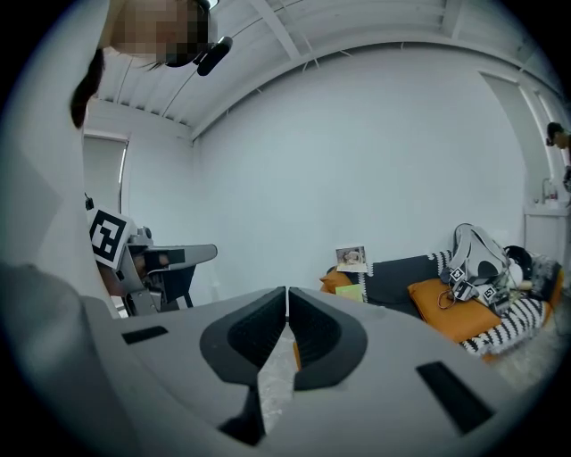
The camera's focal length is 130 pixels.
Question: How much distance separates the camera from the spot at (226, 114)? Use metres. Answer in a sentence.
Answer: From the lens, the spot at (226, 114) is about 1.58 meters away.

Question: Depth reading at the spot at (204, 130)? Use metres. Answer in a sentence.
Answer: The z-distance from the camera to the spot at (204, 130) is 1.82 meters.

Question: i need the depth for the spot at (267, 244)
Use metres. Answer in a sentence.
Answer: From where the picture was taken, the spot at (267, 244) is about 1.32 meters away.

Question: Let me know the depth of the spot at (315, 265). Use metres. Answer in a sentence.
Answer: Judging by eye, the spot at (315, 265) is 1.10 meters from the camera.

Question: So is the spot at (297, 163) further from the camera than 0.58 meters, would you say?
Answer: Yes.

